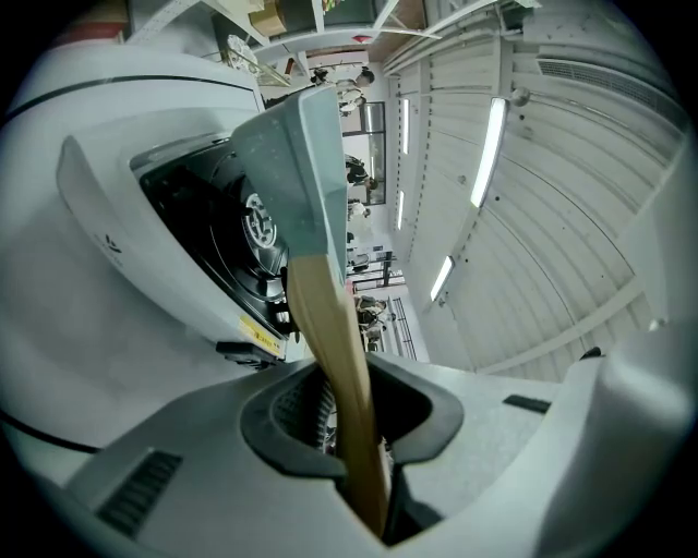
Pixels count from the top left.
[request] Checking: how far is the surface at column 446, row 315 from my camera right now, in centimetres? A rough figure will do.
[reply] ~323 cm
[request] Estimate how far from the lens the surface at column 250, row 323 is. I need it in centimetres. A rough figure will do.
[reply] ~15 cm
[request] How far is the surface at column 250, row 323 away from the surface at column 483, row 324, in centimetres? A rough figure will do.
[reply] ~307 cm
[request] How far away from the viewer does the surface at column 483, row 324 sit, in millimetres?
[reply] ~2117 mm
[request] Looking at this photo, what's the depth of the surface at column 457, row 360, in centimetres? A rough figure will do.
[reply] ~284 cm
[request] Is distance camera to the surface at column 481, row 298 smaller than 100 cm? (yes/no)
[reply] no
